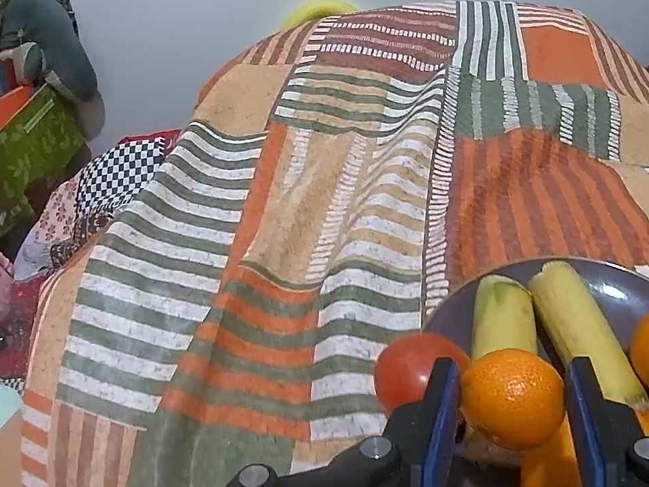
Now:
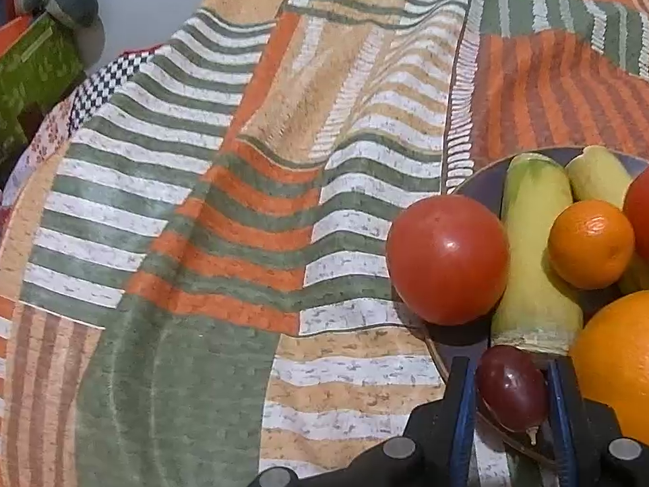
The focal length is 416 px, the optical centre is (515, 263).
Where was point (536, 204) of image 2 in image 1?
[499, 327]
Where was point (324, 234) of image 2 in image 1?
[324, 356]
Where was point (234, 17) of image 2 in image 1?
[228, 128]
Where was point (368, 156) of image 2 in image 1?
[356, 283]
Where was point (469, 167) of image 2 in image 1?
[445, 287]
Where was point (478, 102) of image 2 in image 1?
[452, 219]
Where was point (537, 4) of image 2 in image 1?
[508, 98]
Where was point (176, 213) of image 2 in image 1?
[196, 335]
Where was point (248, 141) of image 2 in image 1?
[251, 267]
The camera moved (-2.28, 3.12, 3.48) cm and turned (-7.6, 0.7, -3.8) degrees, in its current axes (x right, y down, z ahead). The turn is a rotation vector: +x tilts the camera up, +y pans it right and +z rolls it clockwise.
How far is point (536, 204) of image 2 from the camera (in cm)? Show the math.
Same point in image 1: (499, 327)
Lens distortion: small
Without the rotation = (499, 327) rotated by (7.6, -0.7, 3.8) degrees = (492, 270)
Shift in y = 270 - 204 = 66 px
Pixels from centre = 270 - 263 = 7 px
Depth = (focal length * move down - pixels from centre * move ahead) / shift = (416 * 3.12 - 7 * 3.48) / 66 = (1297.92 - 24.36) / 66 = 1273.56 / 66 = 19.3 cm
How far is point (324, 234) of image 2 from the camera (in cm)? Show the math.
Same point in image 1: (324, 356)
Lens distortion: too large to triangulate
Estimated depth: about 19.0 cm
